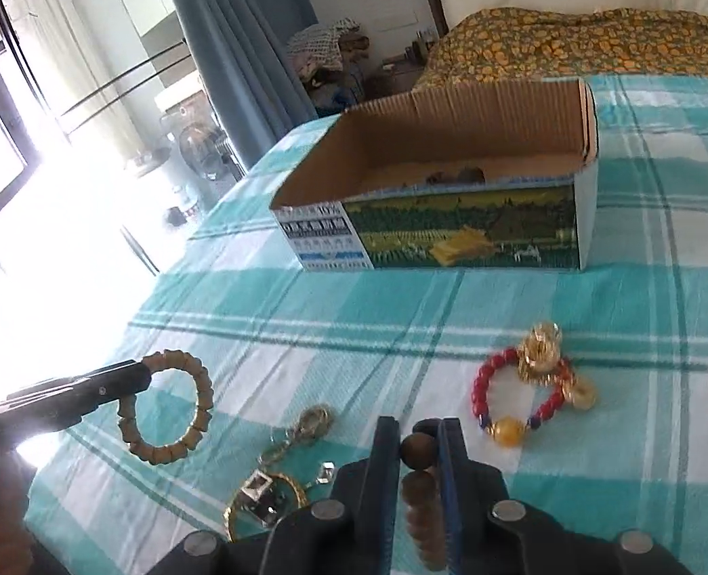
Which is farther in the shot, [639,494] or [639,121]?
[639,121]

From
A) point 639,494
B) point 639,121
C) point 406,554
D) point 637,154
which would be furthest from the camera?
point 639,121

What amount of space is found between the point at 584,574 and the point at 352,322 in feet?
0.991

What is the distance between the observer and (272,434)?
0.970 ft

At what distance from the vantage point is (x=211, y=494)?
0.275m

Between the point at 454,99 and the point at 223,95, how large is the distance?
1642 mm

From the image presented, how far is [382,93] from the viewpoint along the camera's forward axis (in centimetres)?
238.9

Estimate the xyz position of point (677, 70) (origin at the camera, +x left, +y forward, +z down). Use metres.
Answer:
(-1.238, 1.122, -0.924)

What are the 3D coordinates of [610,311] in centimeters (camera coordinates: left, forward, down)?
(-17.8, 25.0, 1.5)

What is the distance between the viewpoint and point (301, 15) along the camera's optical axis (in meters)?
2.331

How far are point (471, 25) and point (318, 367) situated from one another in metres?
2.093

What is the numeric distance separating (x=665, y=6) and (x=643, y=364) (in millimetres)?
2301

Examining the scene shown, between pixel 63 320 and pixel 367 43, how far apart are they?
8.912 ft

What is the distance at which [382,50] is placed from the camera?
2.395m

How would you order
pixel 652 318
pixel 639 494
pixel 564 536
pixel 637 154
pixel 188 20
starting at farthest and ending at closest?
1. pixel 188 20
2. pixel 637 154
3. pixel 652 318
4. pixel 639 494
5. pixel 564 536

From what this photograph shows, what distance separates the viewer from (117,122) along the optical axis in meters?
2.682

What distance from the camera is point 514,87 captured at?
38.3cm

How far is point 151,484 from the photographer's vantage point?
0.304 meters

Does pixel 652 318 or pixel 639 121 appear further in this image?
pixel 639 121

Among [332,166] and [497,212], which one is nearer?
[497,212]

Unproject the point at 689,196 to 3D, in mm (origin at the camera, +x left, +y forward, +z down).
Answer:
(-309, 291, -95)

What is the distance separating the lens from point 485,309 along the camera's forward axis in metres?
0.302

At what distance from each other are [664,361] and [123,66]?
11.566 ft
